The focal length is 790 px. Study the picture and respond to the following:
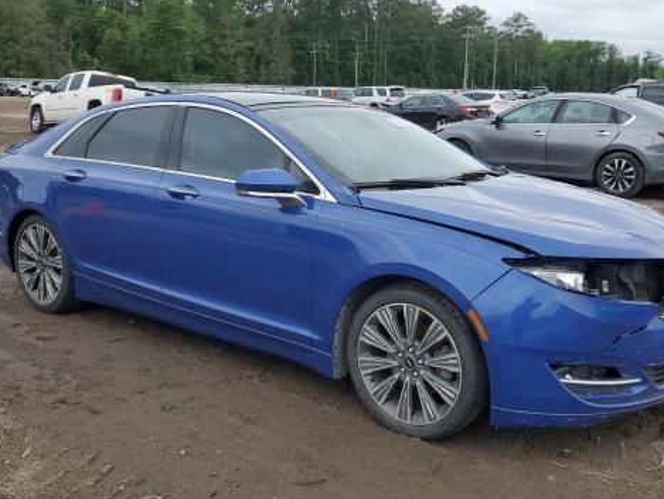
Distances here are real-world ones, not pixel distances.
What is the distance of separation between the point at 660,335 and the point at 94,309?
12.9 feet

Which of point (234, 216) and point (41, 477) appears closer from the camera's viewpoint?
point (41, 477)

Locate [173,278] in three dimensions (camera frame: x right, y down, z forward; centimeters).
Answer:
(-94, 17, 472)

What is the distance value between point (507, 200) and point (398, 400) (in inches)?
46.6

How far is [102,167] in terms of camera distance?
526 centimetres

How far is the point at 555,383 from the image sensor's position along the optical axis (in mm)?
3391

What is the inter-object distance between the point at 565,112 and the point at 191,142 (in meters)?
8.70

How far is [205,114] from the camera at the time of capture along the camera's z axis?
479 centimetres

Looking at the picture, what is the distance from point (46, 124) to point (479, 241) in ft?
71.3

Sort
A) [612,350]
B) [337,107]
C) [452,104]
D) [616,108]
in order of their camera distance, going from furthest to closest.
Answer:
1. [452,104]
2. [616,108]
3. [337,107]
4. [612,350]

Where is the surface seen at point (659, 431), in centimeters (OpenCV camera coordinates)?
(161, 90, 383)

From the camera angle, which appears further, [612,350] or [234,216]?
[234,216]

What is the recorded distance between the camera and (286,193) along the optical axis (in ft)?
13.3

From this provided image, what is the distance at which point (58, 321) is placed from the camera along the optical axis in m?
5.54

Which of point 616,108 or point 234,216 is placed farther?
point 616,108

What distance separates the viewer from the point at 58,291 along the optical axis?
557cm

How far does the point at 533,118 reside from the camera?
12373 mm

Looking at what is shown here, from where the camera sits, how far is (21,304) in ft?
19.6

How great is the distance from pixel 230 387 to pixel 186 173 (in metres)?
1.30

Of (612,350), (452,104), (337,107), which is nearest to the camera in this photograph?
(612,350)

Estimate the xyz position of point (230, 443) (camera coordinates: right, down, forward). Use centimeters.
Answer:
(-48, 90, 371)

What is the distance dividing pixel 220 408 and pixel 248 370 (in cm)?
55

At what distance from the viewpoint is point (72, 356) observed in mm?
4848
